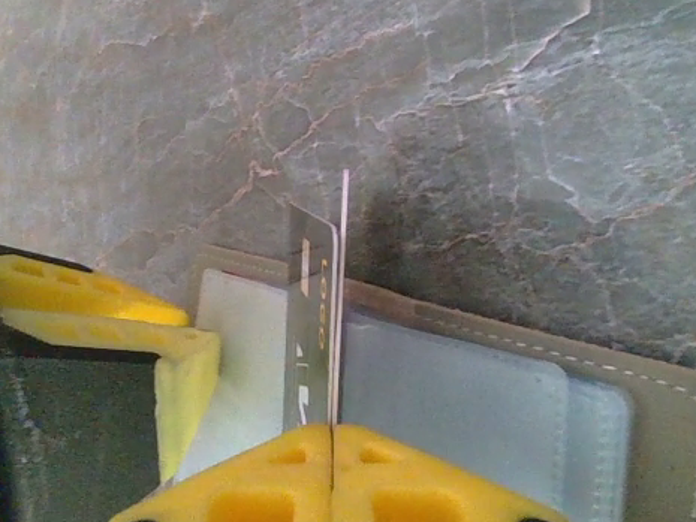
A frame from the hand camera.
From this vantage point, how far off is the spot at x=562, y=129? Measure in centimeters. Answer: It's roughly 10.7 centimeters from the lens.
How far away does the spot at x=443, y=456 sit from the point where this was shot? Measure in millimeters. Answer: Its depth is about 125 millimeters.
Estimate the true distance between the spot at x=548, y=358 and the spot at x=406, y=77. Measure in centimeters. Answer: Estimated: 6.9 centimeters.
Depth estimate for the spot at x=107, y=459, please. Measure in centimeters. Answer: Roughly 13.6 centimeters from the viewpoint.
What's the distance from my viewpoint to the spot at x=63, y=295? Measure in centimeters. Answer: Maybe 16.6 centimeters.
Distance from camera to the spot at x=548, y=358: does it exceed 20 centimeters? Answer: no
